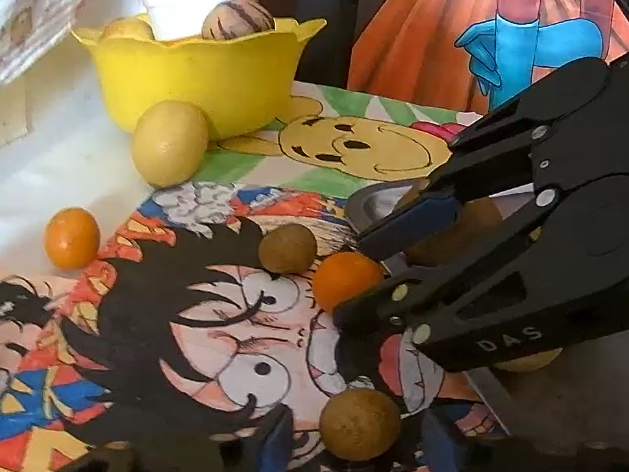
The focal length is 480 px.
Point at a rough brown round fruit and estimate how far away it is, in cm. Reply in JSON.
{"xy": [359, 424], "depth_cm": 15.9}
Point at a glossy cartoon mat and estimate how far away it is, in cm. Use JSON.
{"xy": [145, 264], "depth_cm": 23.9}
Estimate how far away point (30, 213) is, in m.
0.27
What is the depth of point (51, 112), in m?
0.34
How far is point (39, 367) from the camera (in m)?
0.17
